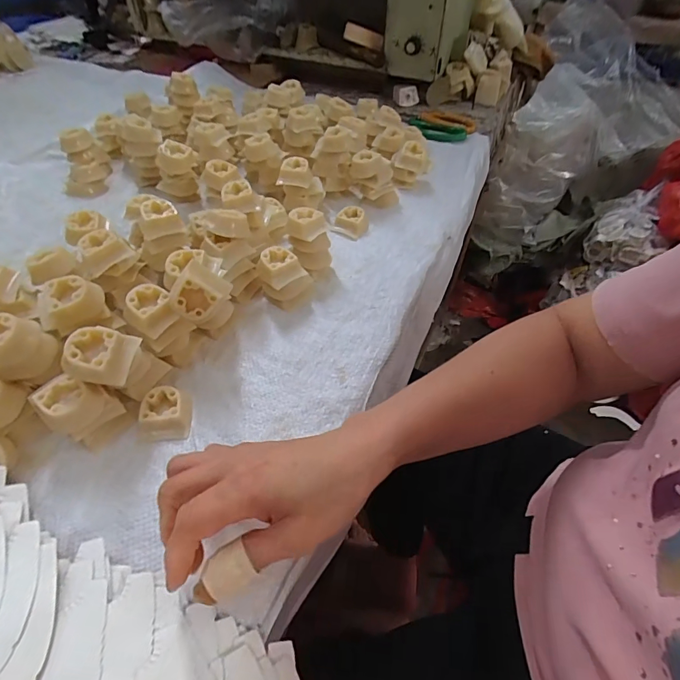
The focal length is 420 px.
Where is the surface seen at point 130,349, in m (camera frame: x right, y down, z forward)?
(-0.152, 0.007, 0.302)

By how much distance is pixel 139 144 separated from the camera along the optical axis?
0.530m

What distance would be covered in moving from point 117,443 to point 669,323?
382 mm

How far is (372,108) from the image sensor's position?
0.651 metres

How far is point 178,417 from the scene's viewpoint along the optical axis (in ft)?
1.059

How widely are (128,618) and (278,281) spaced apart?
26.8cm

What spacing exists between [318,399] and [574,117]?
1231mm

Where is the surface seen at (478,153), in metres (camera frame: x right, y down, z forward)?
(0.222, -0.300, 0.668)

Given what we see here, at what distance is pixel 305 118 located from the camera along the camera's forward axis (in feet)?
1.808

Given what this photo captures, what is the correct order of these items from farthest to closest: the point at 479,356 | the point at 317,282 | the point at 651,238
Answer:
the point at 651,238 → the point at 317,282 → the point at 479,356

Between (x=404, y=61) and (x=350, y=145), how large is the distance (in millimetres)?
361

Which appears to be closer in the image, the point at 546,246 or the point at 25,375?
the point at 25,375

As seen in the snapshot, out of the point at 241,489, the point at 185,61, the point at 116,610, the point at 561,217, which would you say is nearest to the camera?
the point at 241,489

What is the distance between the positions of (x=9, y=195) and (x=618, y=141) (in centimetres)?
148.9

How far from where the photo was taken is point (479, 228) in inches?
47.55

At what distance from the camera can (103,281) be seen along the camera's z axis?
381mm

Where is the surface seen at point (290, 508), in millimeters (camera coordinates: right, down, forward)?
(-25, 86, 210)

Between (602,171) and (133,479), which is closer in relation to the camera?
(133,479)

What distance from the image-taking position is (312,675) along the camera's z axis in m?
0.451

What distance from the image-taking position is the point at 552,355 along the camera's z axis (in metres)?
0.286

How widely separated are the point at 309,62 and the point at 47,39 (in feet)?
2.213

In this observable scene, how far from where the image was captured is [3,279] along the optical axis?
0.350 meters
